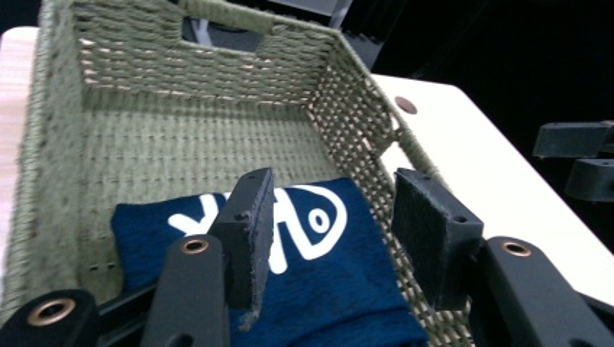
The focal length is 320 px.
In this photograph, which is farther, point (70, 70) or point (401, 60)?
point (401, 60)

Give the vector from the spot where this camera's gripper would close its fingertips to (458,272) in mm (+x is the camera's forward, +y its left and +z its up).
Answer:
(-38, -27, -16)

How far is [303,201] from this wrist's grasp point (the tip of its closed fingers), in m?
0.148

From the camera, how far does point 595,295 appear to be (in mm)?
444

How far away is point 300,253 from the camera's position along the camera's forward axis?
0.760 feet

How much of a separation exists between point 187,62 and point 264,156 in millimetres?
126

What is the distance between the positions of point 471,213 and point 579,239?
621 millimetres

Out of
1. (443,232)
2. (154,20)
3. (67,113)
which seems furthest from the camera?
(154,20)

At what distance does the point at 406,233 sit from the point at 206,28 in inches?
70.99

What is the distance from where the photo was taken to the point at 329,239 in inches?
10.14

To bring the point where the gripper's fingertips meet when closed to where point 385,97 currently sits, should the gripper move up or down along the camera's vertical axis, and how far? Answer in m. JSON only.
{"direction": "up", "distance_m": 0.080}

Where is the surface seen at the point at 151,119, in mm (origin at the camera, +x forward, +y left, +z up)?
(319, 159, 56)

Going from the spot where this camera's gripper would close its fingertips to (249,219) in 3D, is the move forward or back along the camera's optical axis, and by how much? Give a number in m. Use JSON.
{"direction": "back", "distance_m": 0.037}

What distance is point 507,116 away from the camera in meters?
1.389

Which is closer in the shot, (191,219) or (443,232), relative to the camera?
(443,232)

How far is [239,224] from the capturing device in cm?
7.5

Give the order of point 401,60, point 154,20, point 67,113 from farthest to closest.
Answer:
point 401,60 → point 154,20 → point 67,113

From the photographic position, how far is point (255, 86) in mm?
379

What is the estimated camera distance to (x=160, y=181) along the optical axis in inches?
11.03

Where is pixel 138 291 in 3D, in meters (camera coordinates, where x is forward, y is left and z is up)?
(0.065, 0.035, -0.024)

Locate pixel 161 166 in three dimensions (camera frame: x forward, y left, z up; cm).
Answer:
(29.0, 13.5, 0.6)

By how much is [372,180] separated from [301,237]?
4.53 inches

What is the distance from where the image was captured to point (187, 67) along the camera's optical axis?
33.1 cm

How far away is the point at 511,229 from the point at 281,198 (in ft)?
1.295

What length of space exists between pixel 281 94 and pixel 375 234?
0.219 metres

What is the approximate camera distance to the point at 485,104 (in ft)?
4.879

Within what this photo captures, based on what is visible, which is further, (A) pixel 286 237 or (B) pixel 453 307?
(A) pixel 286 237
